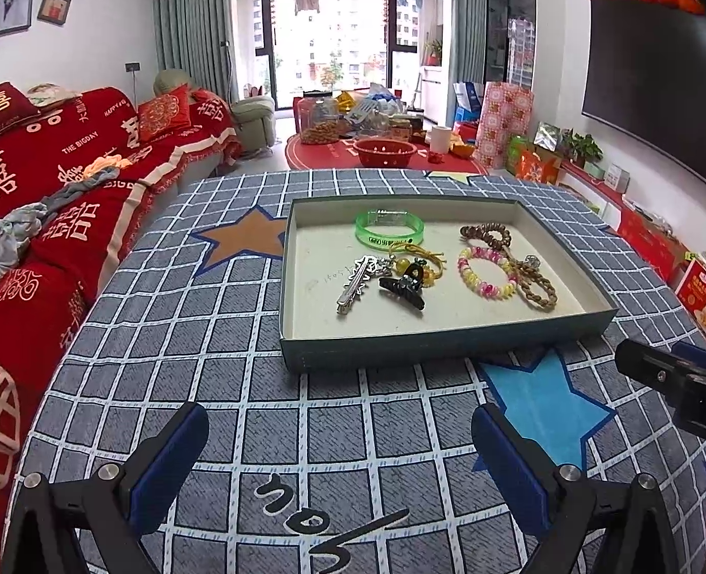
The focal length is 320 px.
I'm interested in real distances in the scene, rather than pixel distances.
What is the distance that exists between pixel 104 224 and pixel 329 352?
3.227 feet

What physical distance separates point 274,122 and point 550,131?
2336 millimetres

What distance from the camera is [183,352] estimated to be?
0.715 feet

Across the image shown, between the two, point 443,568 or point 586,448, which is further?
point 586,448

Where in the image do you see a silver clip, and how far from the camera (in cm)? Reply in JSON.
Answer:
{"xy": [353, 285], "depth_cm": 26.4}

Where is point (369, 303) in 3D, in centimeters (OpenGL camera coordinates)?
(1.3, -1.3, -25.8)

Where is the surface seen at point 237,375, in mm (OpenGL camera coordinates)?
(-80, -61, -204)

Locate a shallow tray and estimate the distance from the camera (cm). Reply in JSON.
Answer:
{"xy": [437, 340], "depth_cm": 19.7}

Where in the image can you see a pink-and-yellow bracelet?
[486, 273]

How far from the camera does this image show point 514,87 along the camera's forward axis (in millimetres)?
1946

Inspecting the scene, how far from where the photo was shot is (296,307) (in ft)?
0.841

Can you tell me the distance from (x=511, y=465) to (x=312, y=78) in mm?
4923

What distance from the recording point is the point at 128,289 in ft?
0.919

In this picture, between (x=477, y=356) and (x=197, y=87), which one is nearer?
(x=477, y=356)

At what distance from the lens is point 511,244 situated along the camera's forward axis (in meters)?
0.344

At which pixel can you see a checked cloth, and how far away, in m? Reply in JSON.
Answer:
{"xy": [335, 425], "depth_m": 0.178}

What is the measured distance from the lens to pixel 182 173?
130.3 centimetres

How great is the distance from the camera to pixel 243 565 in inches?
4.22

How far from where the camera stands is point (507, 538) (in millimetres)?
117

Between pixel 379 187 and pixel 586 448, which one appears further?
pixel 379 187

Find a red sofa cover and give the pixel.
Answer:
(33, 177)

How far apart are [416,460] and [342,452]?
0.142ft

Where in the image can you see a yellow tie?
[417,261]
